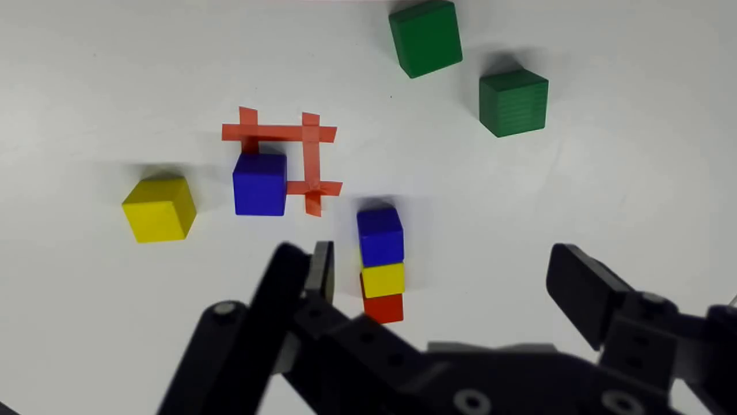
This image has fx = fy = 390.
1. Please work out how wide the blue block at x=259, y=173 is. I need it in m. Number only.
0.051
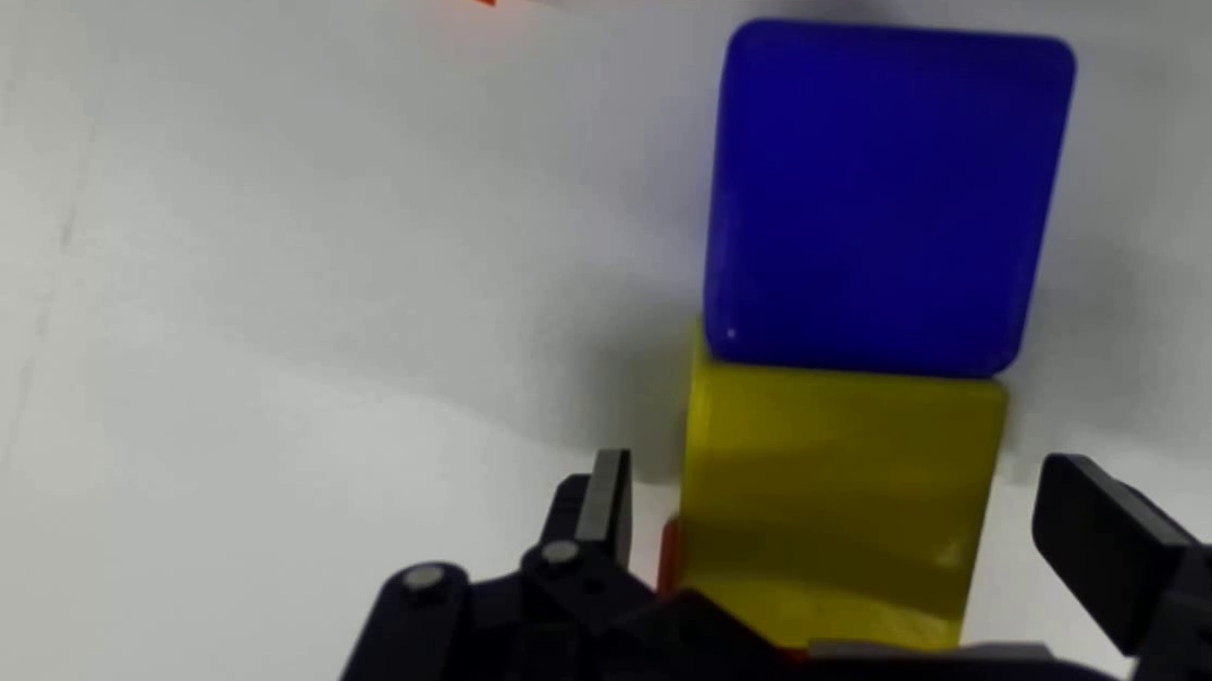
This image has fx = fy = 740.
2. Please work out how wide the yellow block at x=839, y=457 is. I need it in m. Number only.
0.049
